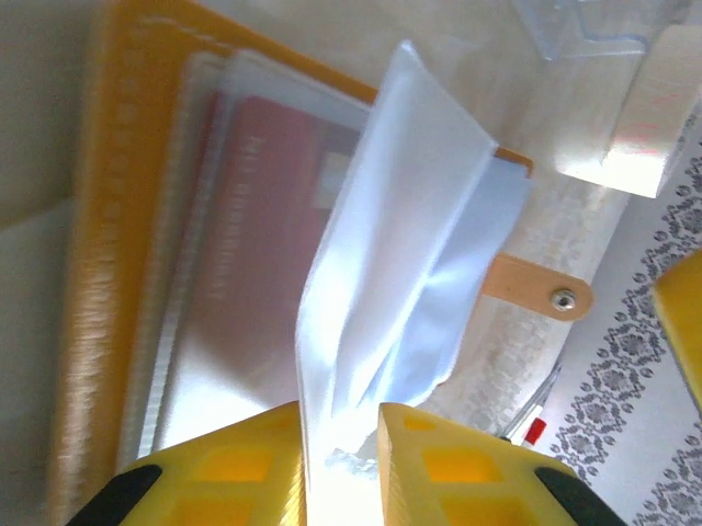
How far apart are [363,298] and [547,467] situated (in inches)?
2.10

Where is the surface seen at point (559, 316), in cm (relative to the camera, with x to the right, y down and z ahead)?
(9.6, 2.2, 19.0)

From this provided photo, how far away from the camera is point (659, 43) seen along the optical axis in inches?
11.09

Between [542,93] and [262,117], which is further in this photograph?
[542,93]

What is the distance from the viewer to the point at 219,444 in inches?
2.79

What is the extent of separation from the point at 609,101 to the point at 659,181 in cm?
8.7

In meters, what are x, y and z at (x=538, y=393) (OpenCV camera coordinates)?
(0.256, 0.168, 0.564)

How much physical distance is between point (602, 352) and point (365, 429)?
23.34 inches

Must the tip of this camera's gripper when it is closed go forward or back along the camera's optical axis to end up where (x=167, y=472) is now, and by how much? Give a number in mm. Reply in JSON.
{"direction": "back", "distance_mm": 32}

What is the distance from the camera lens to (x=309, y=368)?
9.6 cm

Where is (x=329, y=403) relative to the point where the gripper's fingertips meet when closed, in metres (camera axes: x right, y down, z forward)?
(-0.004, 0.001, 0.016)

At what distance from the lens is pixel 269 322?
3.33 inches

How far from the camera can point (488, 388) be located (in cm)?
31.1

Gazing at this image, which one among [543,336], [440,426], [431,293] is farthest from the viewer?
[543,336]

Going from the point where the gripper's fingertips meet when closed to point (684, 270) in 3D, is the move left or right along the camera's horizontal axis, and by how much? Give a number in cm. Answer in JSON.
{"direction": "right", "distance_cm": 7.4}

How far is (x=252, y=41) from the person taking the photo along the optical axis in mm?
61

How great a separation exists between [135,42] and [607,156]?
13.35 inches

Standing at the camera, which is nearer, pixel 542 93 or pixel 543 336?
pixel 542 93

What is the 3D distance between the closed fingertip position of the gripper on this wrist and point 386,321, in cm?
3.1

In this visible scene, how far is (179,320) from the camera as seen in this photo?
68 millimetres

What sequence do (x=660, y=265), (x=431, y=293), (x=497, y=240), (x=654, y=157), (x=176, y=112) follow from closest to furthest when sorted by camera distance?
(x=176, y=112) → (x=431, y=293) → (x=497, y=240) → (x=654, y=157) → (x=660, y=265)

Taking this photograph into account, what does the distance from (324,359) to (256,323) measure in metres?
0.03

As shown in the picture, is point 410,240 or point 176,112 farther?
point 410,240

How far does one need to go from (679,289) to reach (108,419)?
4.58 inches

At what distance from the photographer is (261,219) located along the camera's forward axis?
0.07 m

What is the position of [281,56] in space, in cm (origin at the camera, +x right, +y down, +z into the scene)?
(-1.0, -3.3, 6.7)

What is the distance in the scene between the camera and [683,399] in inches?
21.81
